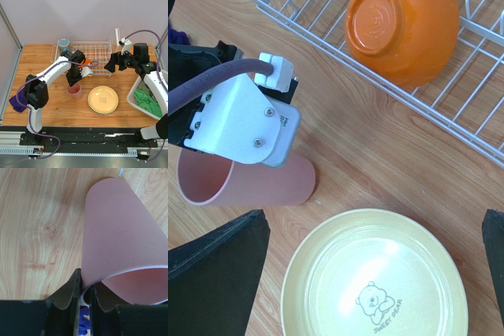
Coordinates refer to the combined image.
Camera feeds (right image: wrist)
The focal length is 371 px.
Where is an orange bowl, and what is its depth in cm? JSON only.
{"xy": [405, 23], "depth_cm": 31.2}
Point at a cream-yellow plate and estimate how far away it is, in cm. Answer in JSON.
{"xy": [375, 299], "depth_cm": 38.9}
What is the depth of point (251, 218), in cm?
13.4
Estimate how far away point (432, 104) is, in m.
0.417
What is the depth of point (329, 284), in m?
0.409
